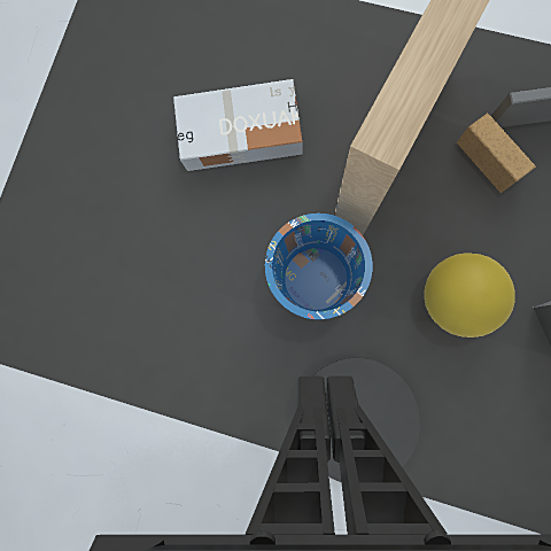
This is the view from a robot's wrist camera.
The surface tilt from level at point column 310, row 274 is 0°.
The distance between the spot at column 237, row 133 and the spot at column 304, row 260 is 10.6 cm.
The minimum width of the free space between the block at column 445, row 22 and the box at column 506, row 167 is 3.0 cm.
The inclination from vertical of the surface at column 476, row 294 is 79°.
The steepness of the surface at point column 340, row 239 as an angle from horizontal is 86°.
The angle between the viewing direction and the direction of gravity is 9°.
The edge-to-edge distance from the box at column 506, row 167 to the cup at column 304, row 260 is 12.2 cm.
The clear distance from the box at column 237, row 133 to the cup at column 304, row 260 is 7.0 cm.
